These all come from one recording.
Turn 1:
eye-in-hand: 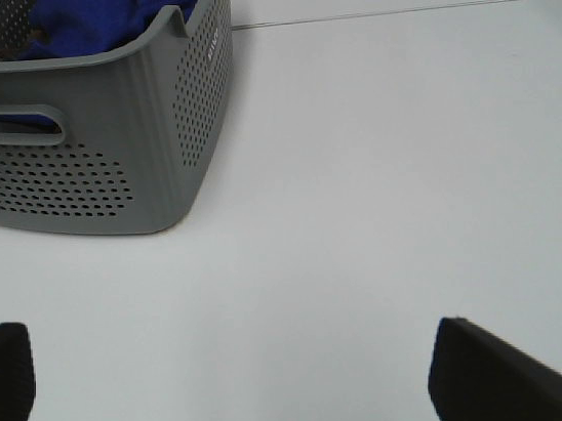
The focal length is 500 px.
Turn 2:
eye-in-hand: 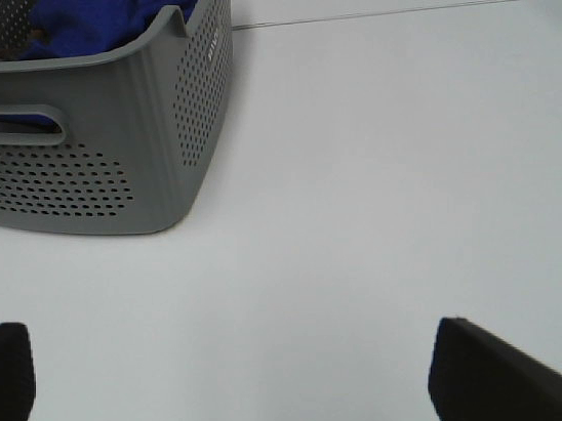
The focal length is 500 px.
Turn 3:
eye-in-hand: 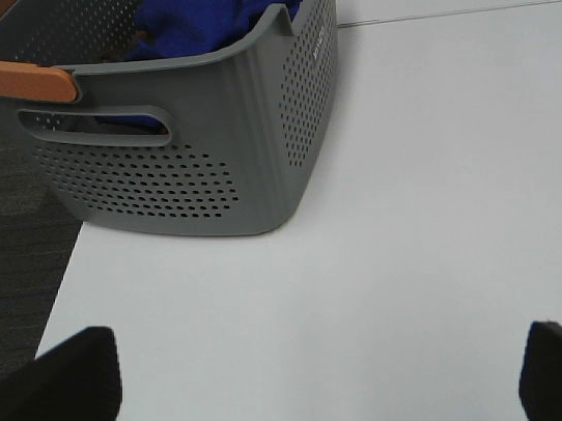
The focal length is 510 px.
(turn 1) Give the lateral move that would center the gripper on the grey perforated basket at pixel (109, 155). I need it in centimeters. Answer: 8.8 centimetres to the left
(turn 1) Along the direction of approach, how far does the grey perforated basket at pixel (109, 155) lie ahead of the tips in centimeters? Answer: 27.5 centimetres
